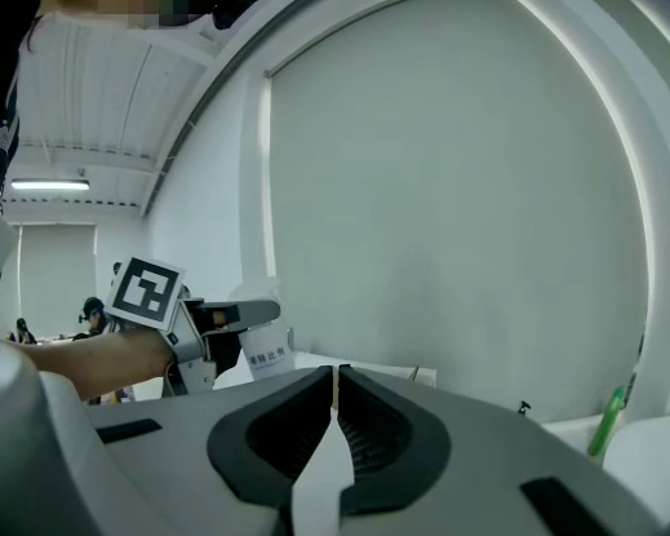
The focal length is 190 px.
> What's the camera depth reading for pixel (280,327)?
It's roughly 25.6 centimetres from the lens.
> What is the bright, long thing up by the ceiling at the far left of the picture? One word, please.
Light
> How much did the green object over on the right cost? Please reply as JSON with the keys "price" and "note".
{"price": null, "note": "The photo can't show what it cost."}
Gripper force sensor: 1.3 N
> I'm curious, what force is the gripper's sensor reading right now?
1.3 N
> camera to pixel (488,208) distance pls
It's roughly 49.2 centimetres from the lens.
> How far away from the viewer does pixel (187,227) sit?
Its depth is about 133.8 centimetres.
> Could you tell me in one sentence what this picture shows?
A gripper with dark jaws is in the foreground of a white-walled room, with someone's arm and a device bearing a square black-and-white marker on the left, and a large pale panel behind.
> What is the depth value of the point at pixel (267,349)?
Depth: 23.6 centimetres.
